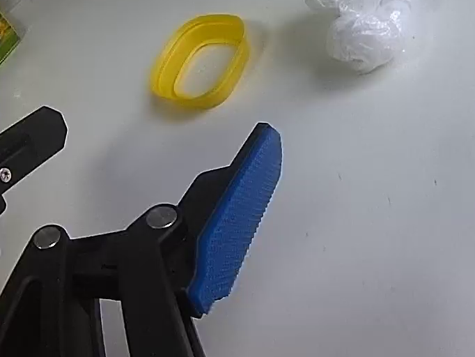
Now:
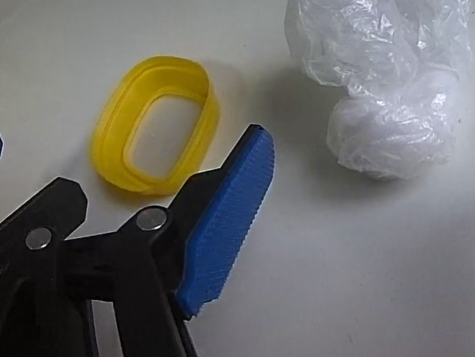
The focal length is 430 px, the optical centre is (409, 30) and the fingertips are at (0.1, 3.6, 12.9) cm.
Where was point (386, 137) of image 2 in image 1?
[361, 31]
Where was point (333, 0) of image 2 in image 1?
out of view
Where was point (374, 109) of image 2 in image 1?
[354, 18]
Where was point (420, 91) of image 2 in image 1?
[384, 10]
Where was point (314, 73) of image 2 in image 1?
[319, 1]
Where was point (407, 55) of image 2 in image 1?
out of view
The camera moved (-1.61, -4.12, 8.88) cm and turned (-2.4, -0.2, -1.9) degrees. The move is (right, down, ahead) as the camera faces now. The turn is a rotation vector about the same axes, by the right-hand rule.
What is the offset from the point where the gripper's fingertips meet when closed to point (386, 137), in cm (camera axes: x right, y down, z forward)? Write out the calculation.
In image 1: (361, 31)
Lens distortion: small
Without the rotation = (361, 31) rotated by (2.4, 0.2, 1.9) degrees = (363, 11)
Parallax in y = 11 - 137 = -126 px
Pixels from centre = 11 - 30 = -19 px
Depth = (focal length * move down - pixels from centre * move ahead) / parallax = (430 * (-4.12) - (-19) * 8.88) / (-126) = (-1771.6 - (-168.72)) / (-126) = -1602.88 / (-126) = 12.7 cm
Right of the camera = (x - centre x) * depth / focal length = (386 - 409) * 12.7 / 430 = -0.7 cm
Down from the camera = (y - centre y) * depth / focal length = (137 - 30) * 12.7 / 430 = 3.2 cm
From the fingertips = (right, down, depth) - fingertips = (-0.7, 3.2, 12.7) - (0.1, 3.6, 12.9) = (-0.8, -0.4, -0.2) cm
Would closing now pinch that exact spot? yes
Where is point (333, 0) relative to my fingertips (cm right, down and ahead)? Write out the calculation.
In image 1: out of view, so can't triangulate
Estimated depth: about 13.4 cm
Right of the camera = (x - centre x) * depth / focal length = (333 - 409) * 13.4 / 430 = -2.4 cm
Down from the camera = (y - centre y) * depth / focal length = (0 - 30) * 13.4 / 430 = -0.9 cm
From the fingertips = (right, down, depth) - fingertips = (-2.4, -0.9, 13.4) - (0.1, 3.6, 12.9) = (-2.5, -4.5, 0.5) cm
Would closing now pinch that exact spot? no
